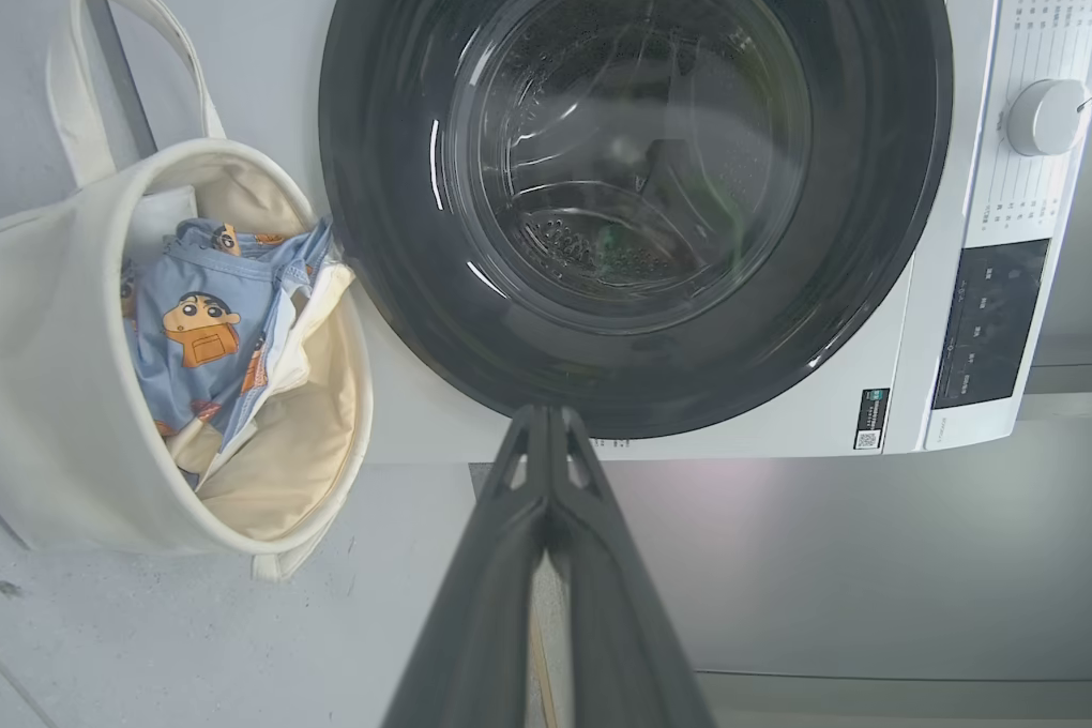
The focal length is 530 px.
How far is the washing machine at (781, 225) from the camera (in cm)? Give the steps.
Actual span ~ 60.0 cm
Opposite edges: (337, 225), (1063, 225)
Apparent span = 1063 - 337 = 726 px
Distance from the camera = focal length * actual span / apparent span = 530 * 60.0 / 726 = 43.8 cm
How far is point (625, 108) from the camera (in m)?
0.438
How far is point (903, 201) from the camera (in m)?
0.376
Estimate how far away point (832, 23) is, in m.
0.358
